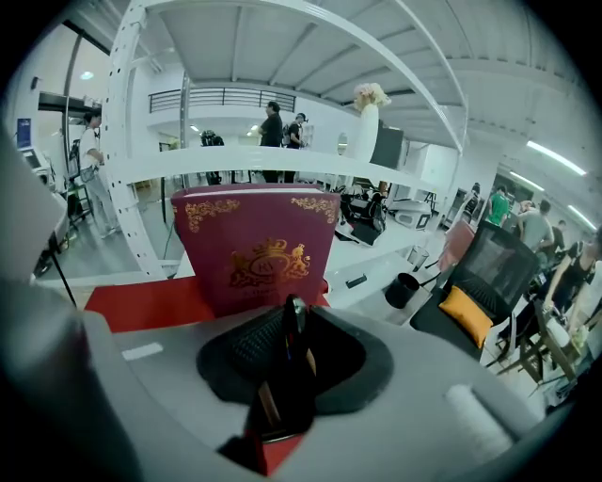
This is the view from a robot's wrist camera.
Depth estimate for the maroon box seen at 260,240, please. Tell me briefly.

Close to 13.5 centimetres.

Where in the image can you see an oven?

I don't see the oven anywhere in the frame.

